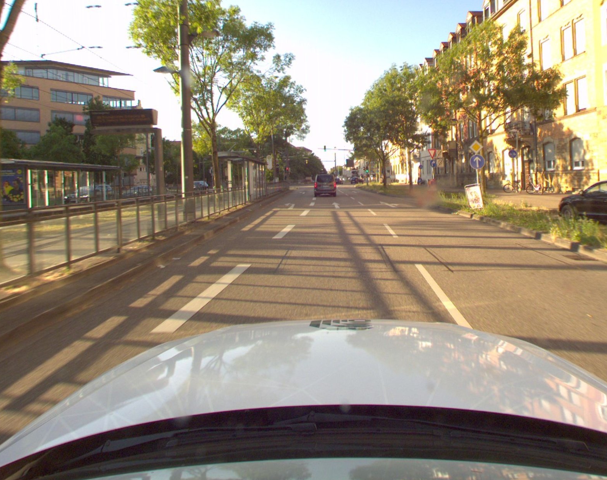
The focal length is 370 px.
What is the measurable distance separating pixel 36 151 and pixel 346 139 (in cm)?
3157

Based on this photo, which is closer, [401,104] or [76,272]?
[76,272]

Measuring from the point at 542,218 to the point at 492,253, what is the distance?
501 centimetres

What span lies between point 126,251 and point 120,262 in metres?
0.58

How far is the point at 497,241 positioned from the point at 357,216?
7147mm

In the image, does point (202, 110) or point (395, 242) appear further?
point (202, 110)

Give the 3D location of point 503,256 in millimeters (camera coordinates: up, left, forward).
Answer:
(-316, -3893, 7108)

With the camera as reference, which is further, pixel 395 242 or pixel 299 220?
pixel 299 220

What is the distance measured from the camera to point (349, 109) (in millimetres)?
40451

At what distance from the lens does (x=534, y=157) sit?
25.8 meters

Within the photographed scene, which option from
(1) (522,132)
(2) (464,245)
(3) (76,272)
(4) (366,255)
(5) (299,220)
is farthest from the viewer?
(1) (522,132)

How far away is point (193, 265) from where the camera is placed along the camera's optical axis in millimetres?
7200

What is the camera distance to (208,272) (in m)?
6.65

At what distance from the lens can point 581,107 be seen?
20644mm

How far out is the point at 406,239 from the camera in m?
9.39

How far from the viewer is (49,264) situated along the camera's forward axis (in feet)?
20.9

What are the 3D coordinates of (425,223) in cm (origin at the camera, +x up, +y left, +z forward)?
(56, -415, 1238)

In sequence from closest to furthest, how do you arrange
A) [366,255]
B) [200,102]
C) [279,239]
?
[366,255], [279,239], [200,102]

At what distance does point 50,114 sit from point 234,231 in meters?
66.7

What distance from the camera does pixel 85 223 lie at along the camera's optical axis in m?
16.4

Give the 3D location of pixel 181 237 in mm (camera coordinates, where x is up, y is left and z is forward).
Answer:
(107, 2956, 9617)

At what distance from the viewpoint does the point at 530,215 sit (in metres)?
11.7

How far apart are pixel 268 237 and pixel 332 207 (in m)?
10.1
